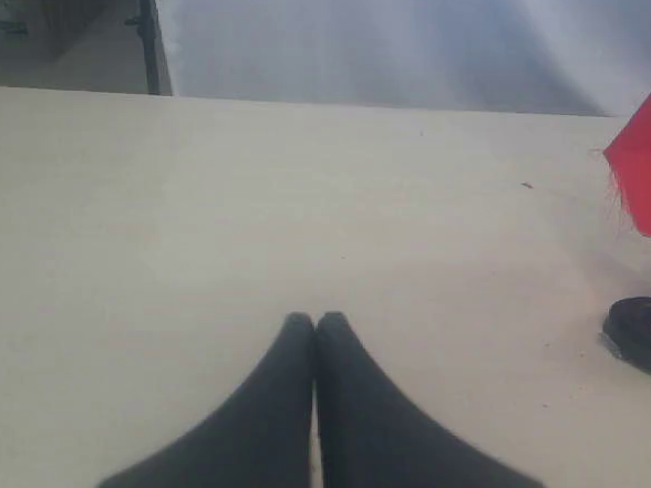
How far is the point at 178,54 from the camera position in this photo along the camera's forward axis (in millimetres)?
934

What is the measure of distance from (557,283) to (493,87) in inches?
29.70

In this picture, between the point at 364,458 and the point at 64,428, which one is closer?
the point at 364,458

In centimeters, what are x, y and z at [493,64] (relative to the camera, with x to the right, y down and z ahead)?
(32.7, -35.0, 105.7)

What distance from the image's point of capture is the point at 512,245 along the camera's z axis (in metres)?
0.468

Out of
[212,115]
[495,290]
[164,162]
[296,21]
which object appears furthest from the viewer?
[296,21]

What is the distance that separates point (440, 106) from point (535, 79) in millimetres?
198

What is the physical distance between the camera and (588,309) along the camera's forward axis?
1.351 feet

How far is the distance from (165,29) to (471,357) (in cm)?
79.1

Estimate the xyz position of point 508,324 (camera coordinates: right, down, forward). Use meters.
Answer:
(0.129, 0.056, 0.390)

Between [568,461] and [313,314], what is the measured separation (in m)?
0.171

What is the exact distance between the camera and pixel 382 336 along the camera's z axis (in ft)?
1.203

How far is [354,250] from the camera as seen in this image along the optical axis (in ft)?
1.437

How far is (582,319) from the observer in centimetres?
40.2

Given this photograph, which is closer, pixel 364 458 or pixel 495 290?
pixel 364 458

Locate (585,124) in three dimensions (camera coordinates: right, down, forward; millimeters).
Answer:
(334, -154, 704)

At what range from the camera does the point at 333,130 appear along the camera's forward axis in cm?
61.3

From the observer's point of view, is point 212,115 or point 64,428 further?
point 212,115

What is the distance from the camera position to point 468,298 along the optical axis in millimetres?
408

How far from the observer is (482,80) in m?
1.072

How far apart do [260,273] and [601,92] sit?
39.91 inches

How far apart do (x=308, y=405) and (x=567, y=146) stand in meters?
0.645

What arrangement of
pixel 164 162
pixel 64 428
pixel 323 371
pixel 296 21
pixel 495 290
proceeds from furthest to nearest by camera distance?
pixel 296 21 > pixel 164 162 > pixel 495 290 > pixel 64 428 > pixel 323 371
